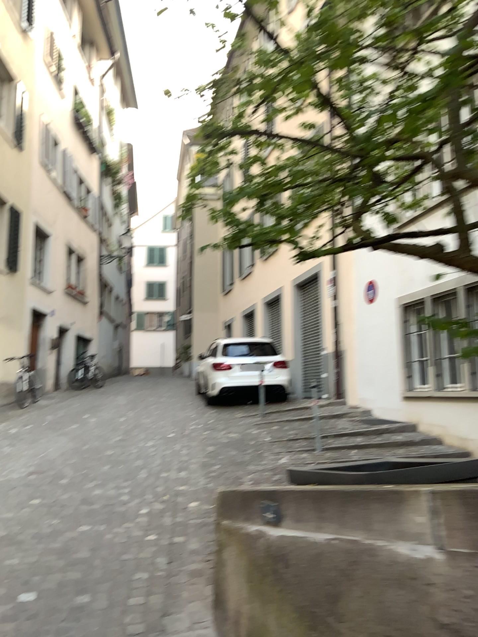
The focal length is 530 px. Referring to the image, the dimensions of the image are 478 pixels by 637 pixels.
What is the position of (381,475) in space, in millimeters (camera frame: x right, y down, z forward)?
(589, 663, 2227)

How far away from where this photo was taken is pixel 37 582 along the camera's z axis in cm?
296

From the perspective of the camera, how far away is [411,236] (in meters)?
2.48

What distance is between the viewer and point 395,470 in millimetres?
2277

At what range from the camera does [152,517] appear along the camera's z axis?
12.9 ft

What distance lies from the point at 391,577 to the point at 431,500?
283mm

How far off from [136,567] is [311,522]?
1.69 meters

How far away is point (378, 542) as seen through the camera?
155 centimetres

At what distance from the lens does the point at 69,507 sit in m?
4.14

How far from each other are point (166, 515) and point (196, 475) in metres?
1.01

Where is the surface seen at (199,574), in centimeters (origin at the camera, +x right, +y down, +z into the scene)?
(-23, 145, 300)

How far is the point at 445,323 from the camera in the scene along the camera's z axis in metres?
2.23

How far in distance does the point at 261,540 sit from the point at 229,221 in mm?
1417

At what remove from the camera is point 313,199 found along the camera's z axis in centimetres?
228

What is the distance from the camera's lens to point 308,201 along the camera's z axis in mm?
2301

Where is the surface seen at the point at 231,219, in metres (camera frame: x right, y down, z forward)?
(-0.04, -0.46, 2.50)
